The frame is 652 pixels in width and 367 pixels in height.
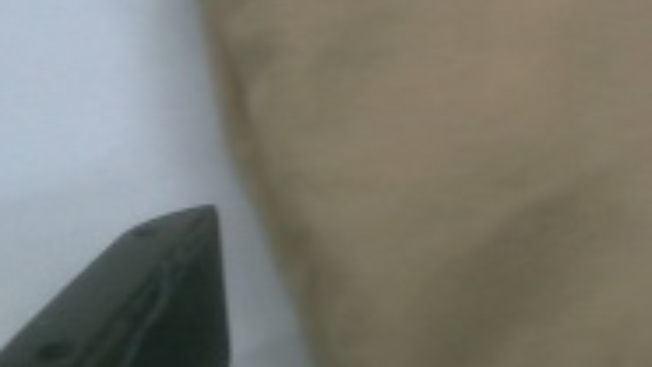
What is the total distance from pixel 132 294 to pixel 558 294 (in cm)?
5.5

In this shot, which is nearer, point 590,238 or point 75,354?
point 75,354

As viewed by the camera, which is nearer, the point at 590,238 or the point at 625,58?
the point at 590,238

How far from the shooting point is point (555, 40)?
0.429ft

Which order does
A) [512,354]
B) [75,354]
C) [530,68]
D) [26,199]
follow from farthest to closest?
[26,199], [530,68], [512,354], [75,354]

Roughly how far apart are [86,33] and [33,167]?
0.031 meters

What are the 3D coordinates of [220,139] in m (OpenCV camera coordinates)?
(-0.020, -0.009, 0.154)

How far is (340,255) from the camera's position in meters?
0.100

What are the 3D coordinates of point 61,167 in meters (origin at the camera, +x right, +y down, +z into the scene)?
(-0.048, -0.003, 0.148)

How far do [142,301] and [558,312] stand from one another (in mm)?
54

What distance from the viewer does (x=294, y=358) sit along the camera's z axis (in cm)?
13.7

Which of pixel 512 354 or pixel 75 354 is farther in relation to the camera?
pixel 512 354

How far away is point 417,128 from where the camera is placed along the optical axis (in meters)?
0.112

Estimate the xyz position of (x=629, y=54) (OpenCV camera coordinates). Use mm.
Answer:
(55, -23, 134)

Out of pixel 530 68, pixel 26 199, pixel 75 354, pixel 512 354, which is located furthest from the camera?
pixel 26 199

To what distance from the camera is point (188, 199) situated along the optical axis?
148mm

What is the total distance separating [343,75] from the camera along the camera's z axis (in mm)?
116

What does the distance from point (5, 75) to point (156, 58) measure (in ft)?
0.092

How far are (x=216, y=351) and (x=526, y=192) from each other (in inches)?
1.87

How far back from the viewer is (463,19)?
0.130m

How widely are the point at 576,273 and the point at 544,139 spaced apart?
0.022 metres

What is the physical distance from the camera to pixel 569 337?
97mm

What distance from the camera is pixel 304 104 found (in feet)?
0.367
